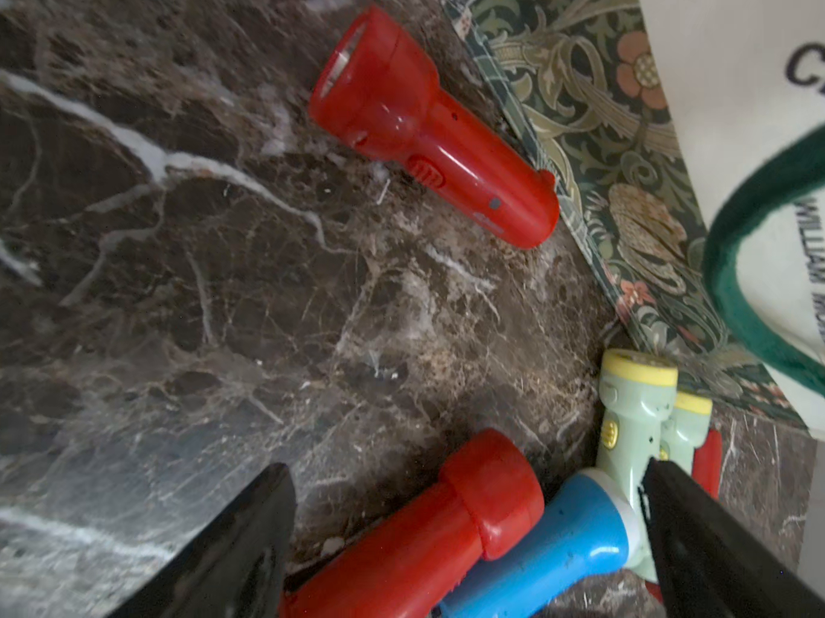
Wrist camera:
How far are the pincers' tips from the red flashlight at (382, 103)? Use inches. Leave out the unit. -> 4.5
how much sideways and how much vertical for the gripper to target the marble at (240, 309)
Use inches. -> 3.3 left and 0.1 up
Tell me the along-axis distance from the gripper's tips to the marble at (240, 309). Use inches. Leave out the unit. -> 2.6
